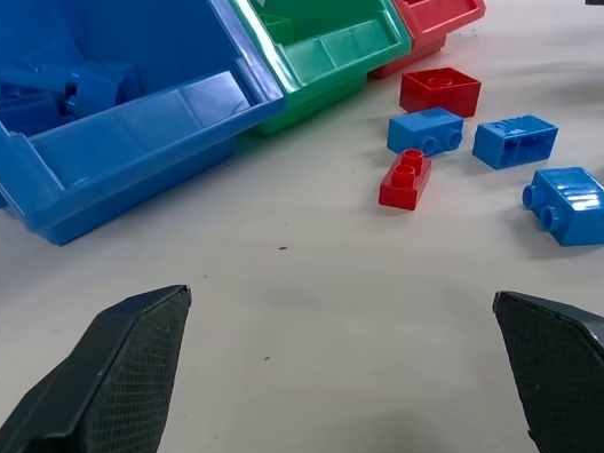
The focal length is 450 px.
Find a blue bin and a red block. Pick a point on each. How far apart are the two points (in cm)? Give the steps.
Blue bin: at (204, 86), depth ≈ 18.5 cm
Red block: at (405, 182), depth ≈ 18.9 cm
Gap across the image ≈ 9.2 cm
Depth gap = 18.9 - 18.5 = 0.4 cm
Total distance = √(gap across the image² + depth gap²) = √(9.2² + 0.4²) = 9.2 cm
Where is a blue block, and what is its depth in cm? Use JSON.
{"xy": [575, 208], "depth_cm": 16.0}
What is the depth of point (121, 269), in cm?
16.9
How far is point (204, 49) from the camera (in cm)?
20.9
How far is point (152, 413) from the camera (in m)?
0.078
